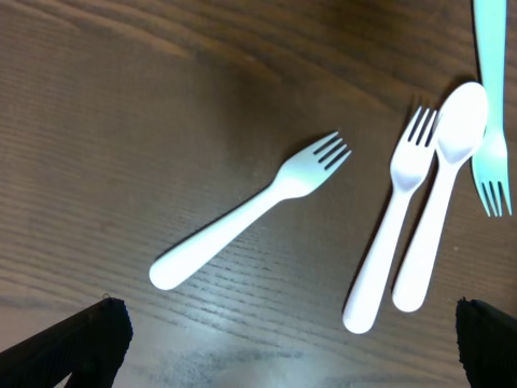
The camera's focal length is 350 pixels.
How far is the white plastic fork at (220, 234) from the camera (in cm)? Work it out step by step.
Real size ≈ 16.0 cm
Endpoints: (154, 285), (342, 143)
Size in the image = √((342 - 154)² + (285 - 143)²) = 236 px
Distance = focal length · real size / size in the image = 350 · 16.0 / 236 = 23.7 cm
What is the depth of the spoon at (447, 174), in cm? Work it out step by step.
Real size ≈ 16.1 cm
Endpoints: (412, 311), (472, 81)
Size in the image = √((472 - 412)² + (311 - 81)²) = 238 px
Distance = focal length · real size / size in the image = 350 · 16.1 / 238 = 23.7 cm
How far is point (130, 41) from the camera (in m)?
0.223
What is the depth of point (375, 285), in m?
0.244
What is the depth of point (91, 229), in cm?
23.4
